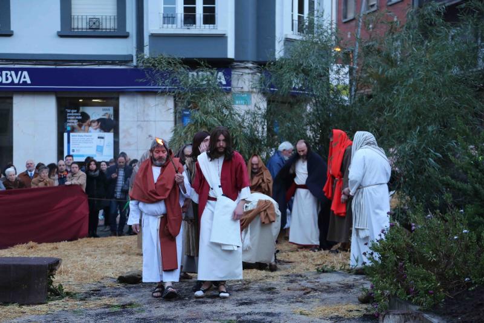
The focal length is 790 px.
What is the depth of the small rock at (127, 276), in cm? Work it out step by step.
Opposite edges: (116, 279), (141, 277)
Actual span ≈ 32.8 cm
Apparent span = sqrt((141 - 116)^2 + (279 - 277)^2) = 25 px
Depth = focal length * actual span / apparent span = 790 * 32.8 / 25 = 1036.5 cm
